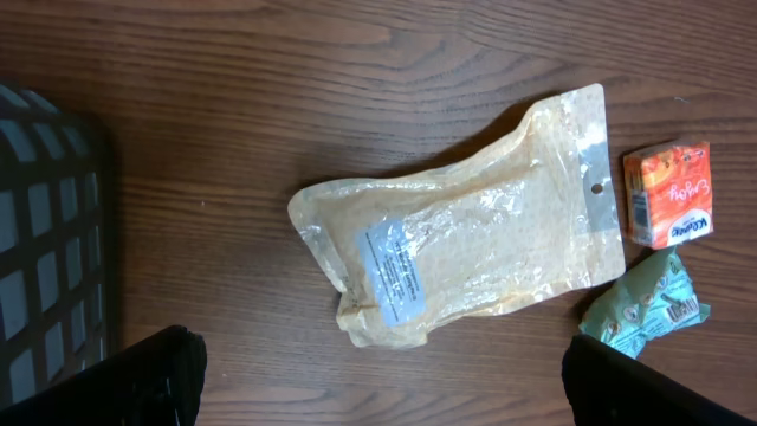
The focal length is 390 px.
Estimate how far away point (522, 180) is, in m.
0.265
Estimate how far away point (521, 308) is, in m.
0.324
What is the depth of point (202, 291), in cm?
28.8
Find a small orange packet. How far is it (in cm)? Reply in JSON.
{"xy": [668, 179], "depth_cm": 28.1}
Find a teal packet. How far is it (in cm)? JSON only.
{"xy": [651, 305], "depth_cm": 29.8}
